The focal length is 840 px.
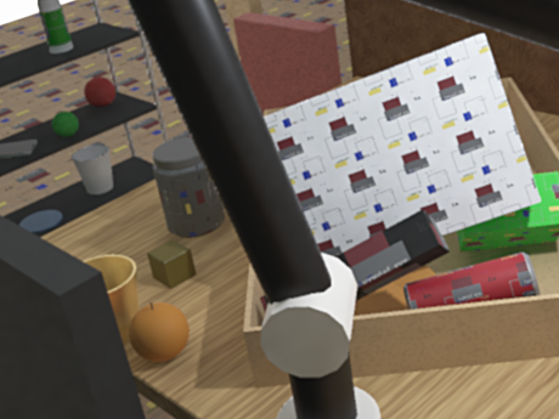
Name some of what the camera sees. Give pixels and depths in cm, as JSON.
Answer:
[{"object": "can", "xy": [475, 284], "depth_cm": 86.5}, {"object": "jar", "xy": [186, 190], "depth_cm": 115.7}, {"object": "block", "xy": [171, 264], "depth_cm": 107.7}]

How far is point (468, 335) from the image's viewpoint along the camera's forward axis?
2.803ft

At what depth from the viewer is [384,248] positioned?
0.879 meters

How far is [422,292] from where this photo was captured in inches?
34.59

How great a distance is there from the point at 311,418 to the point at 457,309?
19.1 centimetres

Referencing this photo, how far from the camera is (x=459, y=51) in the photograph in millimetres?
919

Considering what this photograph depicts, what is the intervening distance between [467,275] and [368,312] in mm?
142

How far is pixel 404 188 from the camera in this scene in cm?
95.3

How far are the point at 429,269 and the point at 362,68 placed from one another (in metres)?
0.733

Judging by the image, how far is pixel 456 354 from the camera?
2.841 feet

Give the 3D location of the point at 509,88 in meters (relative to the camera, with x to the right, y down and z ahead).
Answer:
(0.366, -0.193, 1.337)

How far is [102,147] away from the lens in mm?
2019

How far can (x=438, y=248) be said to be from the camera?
0.863 meters

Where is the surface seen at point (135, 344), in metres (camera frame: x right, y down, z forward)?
(-0.160, 0.150, 0.932)
